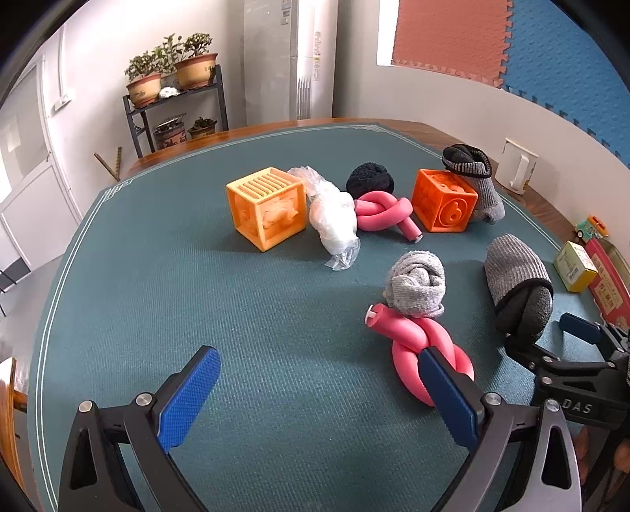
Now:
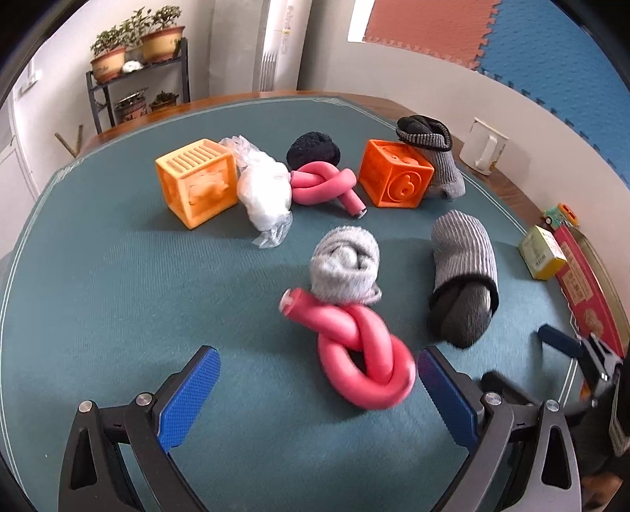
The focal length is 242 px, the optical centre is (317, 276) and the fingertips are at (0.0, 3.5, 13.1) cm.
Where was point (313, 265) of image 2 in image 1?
[394, 283]
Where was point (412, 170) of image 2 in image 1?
[459, 197]
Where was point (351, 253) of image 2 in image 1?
[425, 272]
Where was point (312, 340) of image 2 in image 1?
[385, 350]
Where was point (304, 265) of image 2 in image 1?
[372, 285]
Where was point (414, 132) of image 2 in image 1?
[459, 161]
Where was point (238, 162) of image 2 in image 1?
[307, 190]
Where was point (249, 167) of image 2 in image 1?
[320, 197]
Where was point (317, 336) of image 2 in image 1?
[391, 346]
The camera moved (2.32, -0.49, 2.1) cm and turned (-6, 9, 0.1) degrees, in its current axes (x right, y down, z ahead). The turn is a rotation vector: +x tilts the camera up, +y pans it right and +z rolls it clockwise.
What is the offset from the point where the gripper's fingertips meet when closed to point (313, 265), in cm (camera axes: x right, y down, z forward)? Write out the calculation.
In image 1: (394, 283)
Lens distortion: small
Corrected for the turn = (394, 283) rotated by (6, -9, -0.1) degrees = (354, 258)
Disparity in x = 354 - 313 = 41 px
Pixels from centre = 354 - 317 = 37 px
Depth = (focal length * move right - pixels from centre * move ahead) / disparity = (242 * 2.32 - 37 * 2.1) / 41 = (561.44 - 77.7) / 41 = 483.74 / 41 = 11.8 cm
Right of the camera = (x - centre x) * depth / focal length = (313 - 317) * 11.8 / 242 = -0.2 cm
Down from the camera = (y - centre y) * depth / focal length = (265 - 276) * 11.8 / 242 = -0.5 cm
From the fingertips = (right, down, depth) - fingertips = (-0.2, -0.5, 11.8) - (0.0, 3.5, 13.1) = (-0.2, -4.0, -1.3) cm
Between the fingers? no
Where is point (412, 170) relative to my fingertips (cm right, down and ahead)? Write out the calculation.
In image 1: (459, 197)
Lens distortion: too large to triangulate
Estimated depth: about 19.6 cm
Right of the camera: about 8.7 cm
Down from the camera: about -9.8 cm
From the fingertips = (right, down, depth) - fingertips = (8.7, -9.8, 19.6) - (0.0, 3.5, 13.1) = (8.7, -13.3, 6.5) cm
Between the fingers? no
